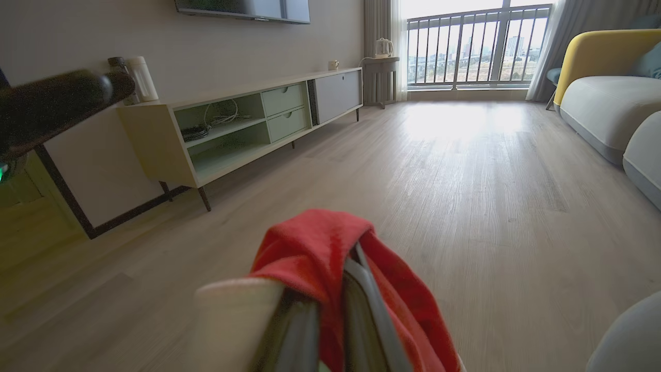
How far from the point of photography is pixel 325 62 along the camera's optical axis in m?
2.580

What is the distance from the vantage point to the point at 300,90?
175.5 cm

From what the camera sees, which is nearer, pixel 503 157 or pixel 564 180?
pixel 564 180

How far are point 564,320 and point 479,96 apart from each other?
120.41 inches

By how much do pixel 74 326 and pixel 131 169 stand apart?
0.771 metres

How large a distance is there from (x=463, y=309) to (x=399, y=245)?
0.942ft

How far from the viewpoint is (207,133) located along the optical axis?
1265 mm

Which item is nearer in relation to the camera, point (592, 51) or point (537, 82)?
point (592, 51)

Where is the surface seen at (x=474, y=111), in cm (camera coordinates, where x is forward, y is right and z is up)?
(254.0, 145.5, 72.9)

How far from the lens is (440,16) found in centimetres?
303.5

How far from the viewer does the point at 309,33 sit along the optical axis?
229.9 centimetres

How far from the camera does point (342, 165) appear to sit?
1.643 m

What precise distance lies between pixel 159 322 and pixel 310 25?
245.9 centimetres

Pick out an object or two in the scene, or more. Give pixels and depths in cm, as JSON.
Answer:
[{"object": "white panel", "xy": [103, 175], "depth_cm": 116.4}]

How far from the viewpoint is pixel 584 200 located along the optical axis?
1.023 meters

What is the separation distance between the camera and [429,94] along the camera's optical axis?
3.299 meters

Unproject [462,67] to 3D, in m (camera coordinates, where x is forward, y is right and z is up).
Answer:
(3.180, 1.672, 1.468)

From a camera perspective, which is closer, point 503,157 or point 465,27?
point 503,157
